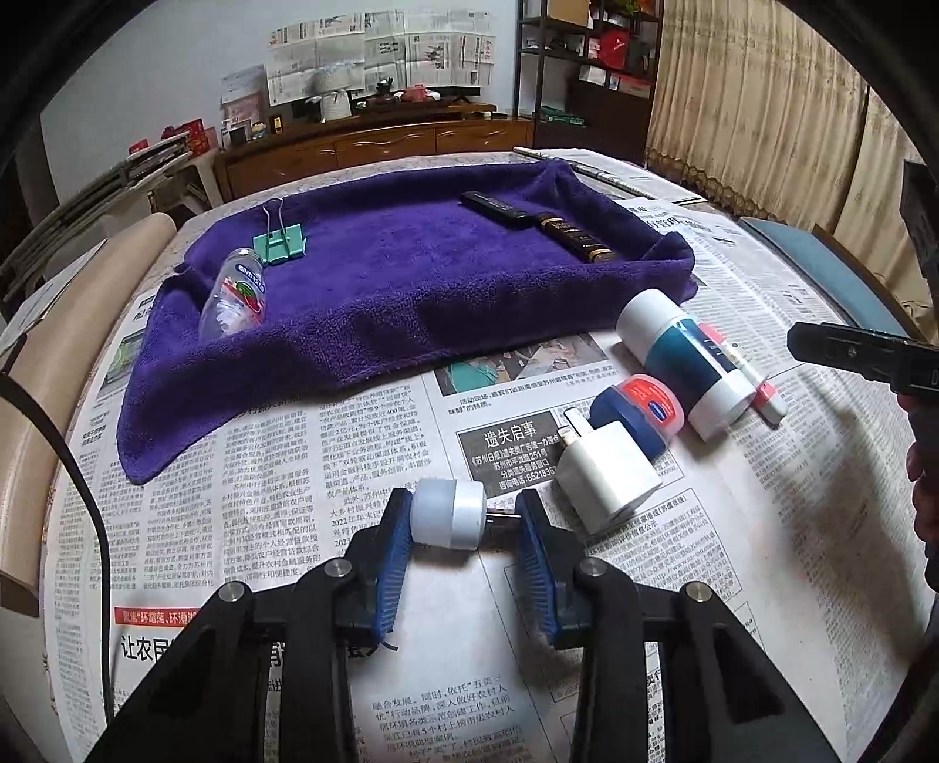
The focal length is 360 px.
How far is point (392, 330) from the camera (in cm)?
15.0
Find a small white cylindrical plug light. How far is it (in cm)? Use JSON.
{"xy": [448, 513], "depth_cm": 10.5}
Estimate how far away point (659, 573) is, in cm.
11.0
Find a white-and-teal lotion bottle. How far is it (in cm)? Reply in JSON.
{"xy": [683, 364], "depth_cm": 14.0}
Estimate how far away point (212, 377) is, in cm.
13.6
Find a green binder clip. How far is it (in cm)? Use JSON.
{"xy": [281, 244], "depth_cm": 23.2}
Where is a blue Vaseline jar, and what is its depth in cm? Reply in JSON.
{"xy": [639, 411], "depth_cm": 13.0}
